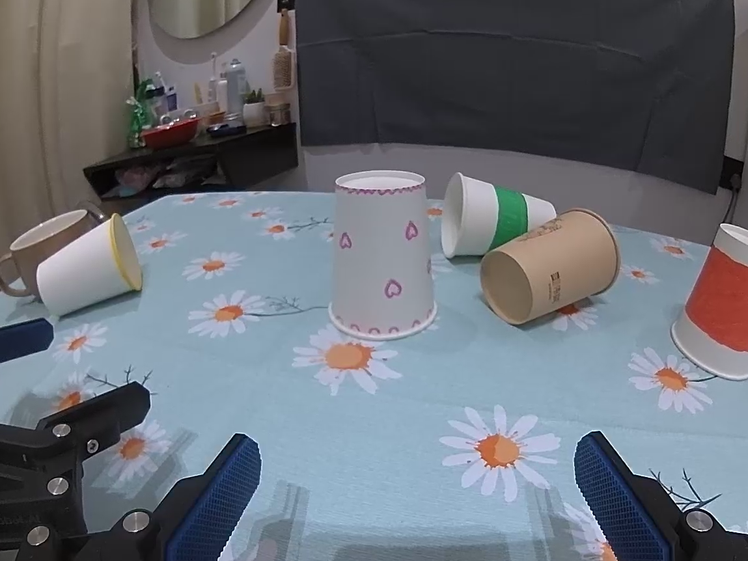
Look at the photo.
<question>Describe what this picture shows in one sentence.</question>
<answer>A robot gripper faces a table covered with a light blue daisy-patterned cloth, on which several paper cups stand upside down or lie on their sides, with a dark shelf of toiletries in the background.</answer>
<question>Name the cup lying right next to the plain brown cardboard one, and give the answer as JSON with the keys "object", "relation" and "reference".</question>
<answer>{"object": "white cup with a green band", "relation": "next to", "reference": "brown cardboard cup"}</answer>
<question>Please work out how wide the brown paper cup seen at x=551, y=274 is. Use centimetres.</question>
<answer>5.5cm.</answer>
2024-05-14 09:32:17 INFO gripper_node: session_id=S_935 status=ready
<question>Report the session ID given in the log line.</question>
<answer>The session ID is S_935.</answer>
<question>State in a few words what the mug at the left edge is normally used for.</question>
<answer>Drinking hot beverages</answer>
